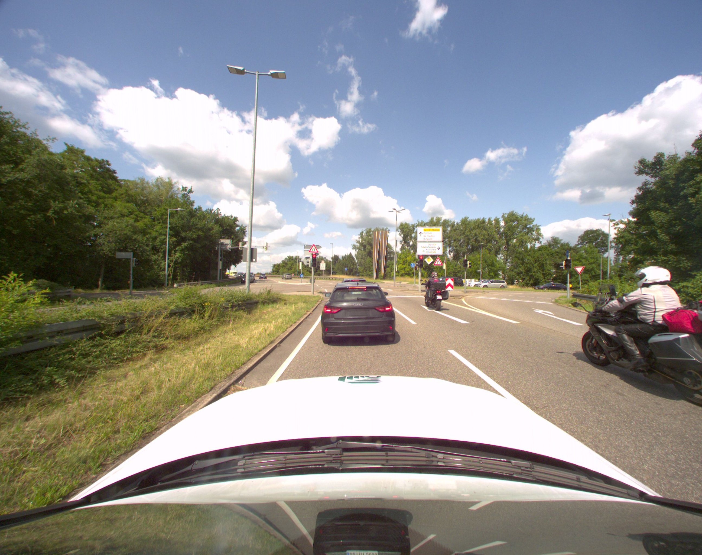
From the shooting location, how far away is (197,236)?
31334 mm

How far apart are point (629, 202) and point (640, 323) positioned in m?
26.1

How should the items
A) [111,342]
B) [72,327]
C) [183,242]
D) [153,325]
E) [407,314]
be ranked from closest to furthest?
[72,327] → [111,342] → [153,325] → [407,314] → [183,242]

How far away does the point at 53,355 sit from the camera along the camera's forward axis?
3.39 metres

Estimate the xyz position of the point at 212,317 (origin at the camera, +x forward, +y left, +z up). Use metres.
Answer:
(6.83, 3.73, -1.07)

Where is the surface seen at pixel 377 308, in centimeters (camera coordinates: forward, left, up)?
(578, -49, -70)

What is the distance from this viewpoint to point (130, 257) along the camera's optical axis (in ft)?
67.1

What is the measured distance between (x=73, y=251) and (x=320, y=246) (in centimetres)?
1996

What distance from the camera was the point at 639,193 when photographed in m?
21.6

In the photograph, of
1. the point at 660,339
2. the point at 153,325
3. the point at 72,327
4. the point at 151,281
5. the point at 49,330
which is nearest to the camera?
the point at 660,339

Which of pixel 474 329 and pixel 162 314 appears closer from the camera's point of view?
pixel 162 314

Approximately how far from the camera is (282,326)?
753cm

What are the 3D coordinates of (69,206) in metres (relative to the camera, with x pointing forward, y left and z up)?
(14.85, 16.17, 3.90)

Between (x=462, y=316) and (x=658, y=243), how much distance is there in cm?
1862

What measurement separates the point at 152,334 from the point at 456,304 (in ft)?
41.3

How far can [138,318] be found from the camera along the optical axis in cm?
483

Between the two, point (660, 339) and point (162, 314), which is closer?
point (660, 339)

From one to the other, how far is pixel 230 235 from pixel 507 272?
75631mm

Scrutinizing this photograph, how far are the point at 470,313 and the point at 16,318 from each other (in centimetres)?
1149

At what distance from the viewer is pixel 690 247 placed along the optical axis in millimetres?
16577

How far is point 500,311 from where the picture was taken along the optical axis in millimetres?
11181

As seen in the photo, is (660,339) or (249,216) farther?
(249,216)

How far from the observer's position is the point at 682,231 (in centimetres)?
1683
